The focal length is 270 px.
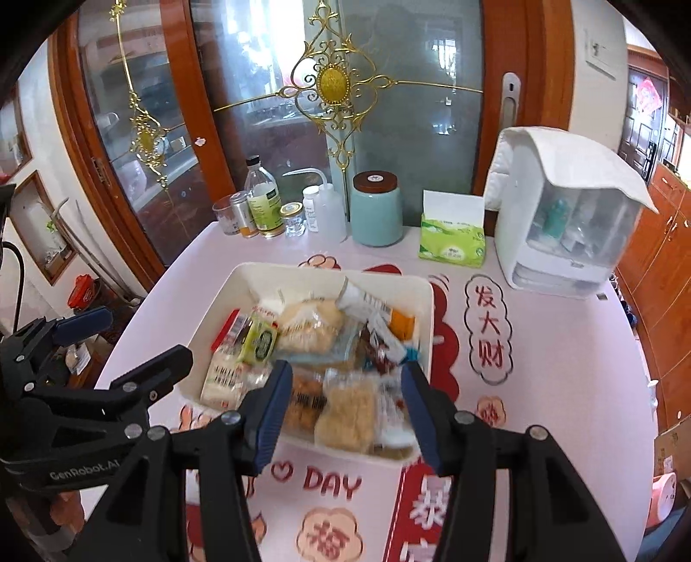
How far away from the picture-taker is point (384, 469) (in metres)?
0.27

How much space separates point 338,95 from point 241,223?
0.37m

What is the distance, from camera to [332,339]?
12.99 inches

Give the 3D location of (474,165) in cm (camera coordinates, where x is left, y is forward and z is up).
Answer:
(-27.0, 46.0, 27.9)

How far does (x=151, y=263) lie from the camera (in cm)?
104.3

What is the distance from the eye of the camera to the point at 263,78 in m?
0.39

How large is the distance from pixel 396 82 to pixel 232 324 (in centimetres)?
52.3

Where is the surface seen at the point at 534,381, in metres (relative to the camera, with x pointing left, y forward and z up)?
(-0.285, 0.311, -0.127)

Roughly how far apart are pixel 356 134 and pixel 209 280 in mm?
447

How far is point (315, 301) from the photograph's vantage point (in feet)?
1.28

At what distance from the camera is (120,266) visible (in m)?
1.06

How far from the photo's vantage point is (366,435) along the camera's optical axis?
0.24 metres

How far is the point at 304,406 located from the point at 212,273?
404 mm

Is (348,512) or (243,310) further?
(243,310)

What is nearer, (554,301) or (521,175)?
(521,175)

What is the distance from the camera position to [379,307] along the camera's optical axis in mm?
373

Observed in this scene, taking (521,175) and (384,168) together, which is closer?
(521,175)

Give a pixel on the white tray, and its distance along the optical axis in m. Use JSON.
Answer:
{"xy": [225, 298], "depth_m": 0.384}
